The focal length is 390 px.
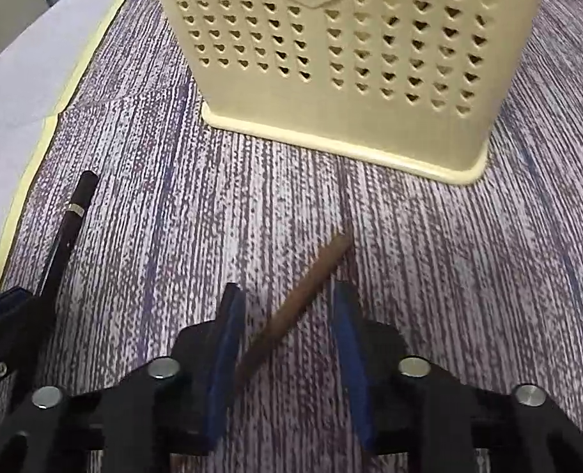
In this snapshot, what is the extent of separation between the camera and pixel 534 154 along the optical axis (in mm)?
148

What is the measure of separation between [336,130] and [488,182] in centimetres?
6.6

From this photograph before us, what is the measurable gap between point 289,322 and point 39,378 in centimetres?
10.4

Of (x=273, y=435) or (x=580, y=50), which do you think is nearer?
(x=273, y=435)

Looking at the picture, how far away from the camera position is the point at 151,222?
0.156 meters

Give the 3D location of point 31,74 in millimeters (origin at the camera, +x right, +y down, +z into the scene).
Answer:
(-204, -121, 238)

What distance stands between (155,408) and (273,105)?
0.122 meters

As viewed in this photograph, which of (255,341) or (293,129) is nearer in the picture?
(255,341)

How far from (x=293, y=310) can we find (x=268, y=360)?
0.062ft

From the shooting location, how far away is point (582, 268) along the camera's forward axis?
0.396ft

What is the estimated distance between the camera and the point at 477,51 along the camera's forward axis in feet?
0.307

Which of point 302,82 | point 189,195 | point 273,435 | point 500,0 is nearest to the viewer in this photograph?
point 500,0

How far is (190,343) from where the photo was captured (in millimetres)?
93

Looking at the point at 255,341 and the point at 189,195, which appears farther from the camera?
the point at 189,195

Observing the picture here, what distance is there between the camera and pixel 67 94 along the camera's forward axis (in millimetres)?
213

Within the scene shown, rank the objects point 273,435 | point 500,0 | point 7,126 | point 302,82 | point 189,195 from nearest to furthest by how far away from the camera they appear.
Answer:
point 500,0
point 273,435
point 302,82
point 189,195
point 7,126

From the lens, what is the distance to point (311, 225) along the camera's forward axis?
0.147m

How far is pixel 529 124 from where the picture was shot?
0.512 ft

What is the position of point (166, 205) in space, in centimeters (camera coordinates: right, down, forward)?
(-5.2, -1.2, 15.9)

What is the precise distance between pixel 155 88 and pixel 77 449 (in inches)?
7.34

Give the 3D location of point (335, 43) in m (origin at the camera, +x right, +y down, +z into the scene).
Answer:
(0.014, -0.060, 0.112)

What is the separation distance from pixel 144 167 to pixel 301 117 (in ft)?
0.251

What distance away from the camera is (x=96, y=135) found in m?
0.188
